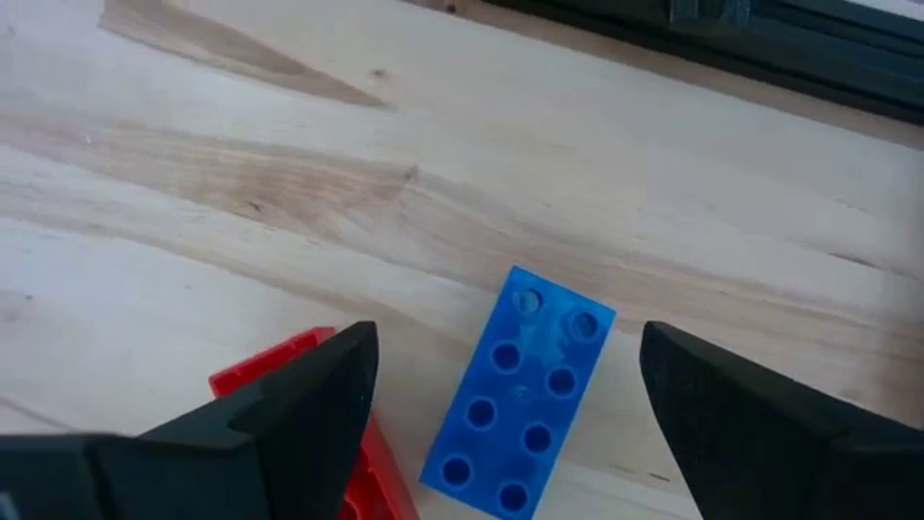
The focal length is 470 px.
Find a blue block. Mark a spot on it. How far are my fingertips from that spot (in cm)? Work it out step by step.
Where the fingertips would meet: at (514, 342), depth ≈ 10.9 cm
Blue block: at (521, 393), depth ≈ 12.9 cm
Forward = object depth - fingertip depth = 12.9 - 10.9 = 2.0 cm
Right of the fingertips ≈ 0.4 cm
Down from the fingertips ≈ 1.8 cm
Straight-line distance = sqrt(forward^2 + right^2 + down^2) = sqrt(2.0^2 + 0.4^2 + 1.8^2) = 2.7 cm
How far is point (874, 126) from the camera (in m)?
0.160
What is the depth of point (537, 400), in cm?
12.9
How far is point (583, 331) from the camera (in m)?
0.132
